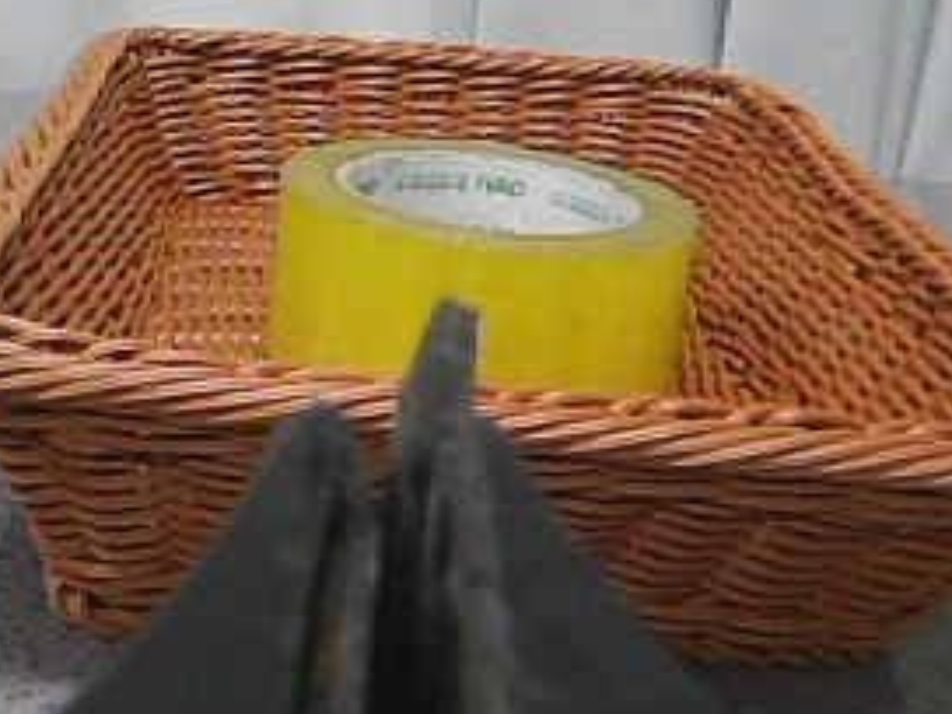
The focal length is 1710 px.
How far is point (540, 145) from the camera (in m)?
0.62
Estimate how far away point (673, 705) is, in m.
0.08
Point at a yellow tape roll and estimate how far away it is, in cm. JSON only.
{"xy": [568, 250], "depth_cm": 40.8}
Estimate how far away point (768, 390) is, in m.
0.47
